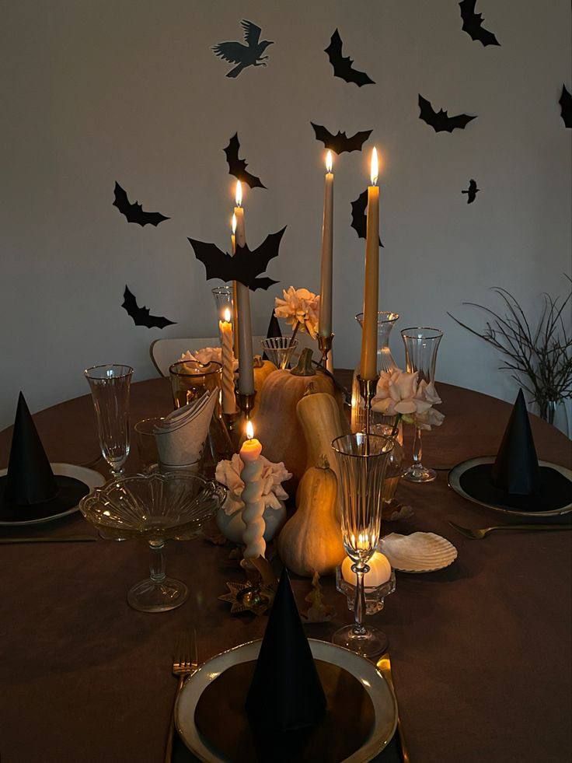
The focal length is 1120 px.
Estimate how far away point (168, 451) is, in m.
1.565
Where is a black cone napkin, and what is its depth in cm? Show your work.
Position in the image: (284, 671)
Opposite edges: (284, 568), (284, 730)
Size in the image = 730 - 568 = 162 px
Physical size: about 17.0 cm
Distance = focal length * physical size / size in the image = 1120 * 17.0 / 162 = 117.5 cm
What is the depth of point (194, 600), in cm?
139.3
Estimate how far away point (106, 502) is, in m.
1.442
